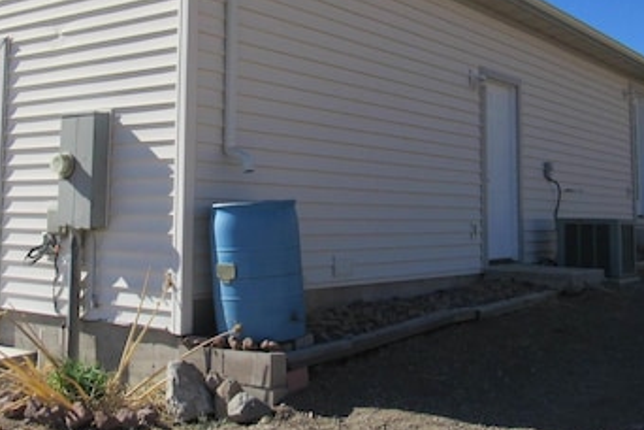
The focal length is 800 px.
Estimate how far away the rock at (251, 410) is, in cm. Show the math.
Edge pixels: (225, 409), (271, 409)
True size ≈ 25.6 cm
Size in the image = 271 - 225 = 46 px
Distance = focal length × true size / size in the image = 800 × 25.6 / 46 = 445.2 cm
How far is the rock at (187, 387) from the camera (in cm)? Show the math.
Edge pixels: (186, 360), (186, 423)
True size ≈ 36.1 cm
Size in the image = 423 - 360 = 63 px
Distance = focal length × true size / size in the image = 800 × 36.1 / 63 = 458.4 cm
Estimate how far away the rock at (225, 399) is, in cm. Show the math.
Edge pixels: (228, 378), (229, 419)
True size ≈ 23.6 cm
Size in the image = √((229 - 228)² + (419 - 378)²) = 41 px
Distance = focal length × true size / size in the image = 800 × 23.6 / 41 = 460.5 cm
